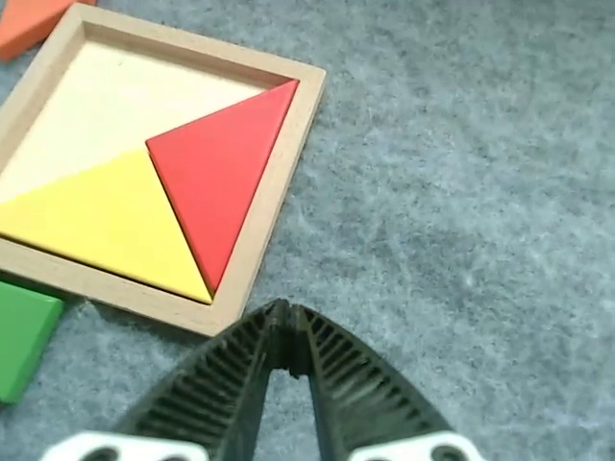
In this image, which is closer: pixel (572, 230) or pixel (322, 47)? Pixel (572, 230).
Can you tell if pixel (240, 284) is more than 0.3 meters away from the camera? Nope.
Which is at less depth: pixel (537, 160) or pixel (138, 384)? Pixel (138, 384).
